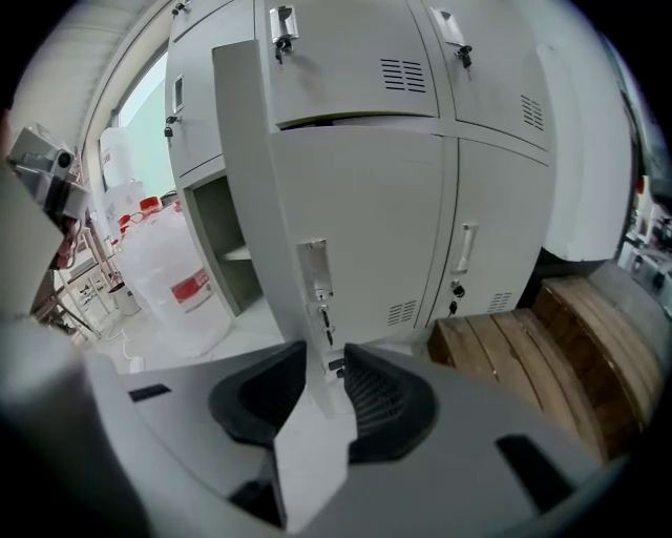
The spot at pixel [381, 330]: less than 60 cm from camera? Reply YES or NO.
YES

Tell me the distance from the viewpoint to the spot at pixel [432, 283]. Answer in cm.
Approx. 30.5 cm

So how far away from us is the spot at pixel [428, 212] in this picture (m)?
Approx. 0.231 m

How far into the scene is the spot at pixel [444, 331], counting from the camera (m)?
Approx. 0.318 m

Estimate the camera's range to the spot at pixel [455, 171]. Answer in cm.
Approx. 19.8 cm

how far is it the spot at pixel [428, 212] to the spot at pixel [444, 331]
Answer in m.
Approx. 0.280 m

